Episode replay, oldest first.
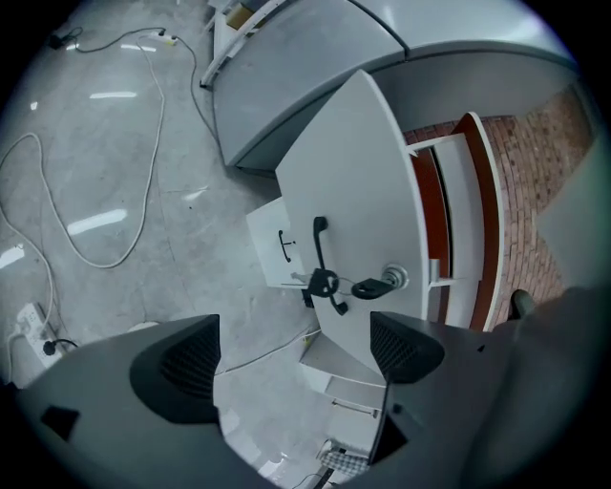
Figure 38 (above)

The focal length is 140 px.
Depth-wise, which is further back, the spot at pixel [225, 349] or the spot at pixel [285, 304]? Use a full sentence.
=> Ranking the spot at pixel [225, 349] and the spot at pixel [285, 304] by depth, the farther comes out as the spot at pixel [285, 304].
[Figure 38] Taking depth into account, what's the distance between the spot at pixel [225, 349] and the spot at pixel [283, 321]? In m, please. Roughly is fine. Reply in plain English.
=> Straight-line distance, the spot at pixel [225, 349] to the spot at pixel [283, 321]: 0.32 m.
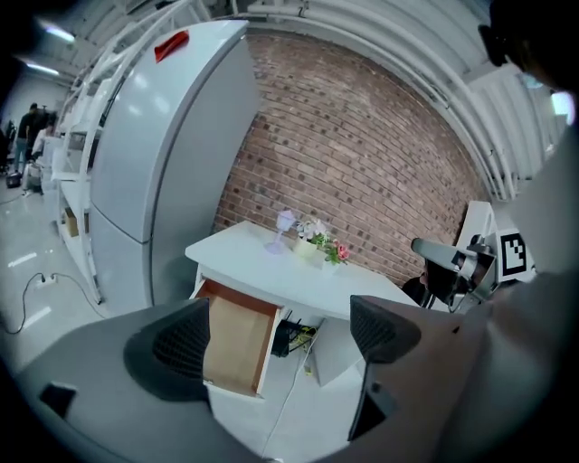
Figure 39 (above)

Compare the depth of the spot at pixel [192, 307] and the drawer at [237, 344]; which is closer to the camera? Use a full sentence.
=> Between the spot at pixel [192, 307] and the drawer at [237, 344], the one that comes first in depth is the spot at pixel [192, 307].
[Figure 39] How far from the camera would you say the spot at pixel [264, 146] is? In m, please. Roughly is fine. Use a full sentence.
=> The estimated depth of the spot at pixel [264, 146] from the camera is 0.81 m.
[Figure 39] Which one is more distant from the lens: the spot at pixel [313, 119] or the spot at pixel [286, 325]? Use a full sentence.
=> Ranking the spot at pixel [313, 119] and the spot at pixel [286, 325] by depth, the farther comes out as the spot at pixel [286, 325].
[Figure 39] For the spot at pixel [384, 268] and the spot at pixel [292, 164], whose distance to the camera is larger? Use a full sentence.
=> In terms of distance to the camera, between the spot at pixel [384, 268] and the spot at pixel [292, 164] the larger belongs to the spot at pixel [384, 268].
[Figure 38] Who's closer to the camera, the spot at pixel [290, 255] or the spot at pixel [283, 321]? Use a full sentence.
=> In the comparison between the spot at pixel [290, 255] and the spot at pixel [283, 321], the closer to the camera is the spot at pixel [290, 255].
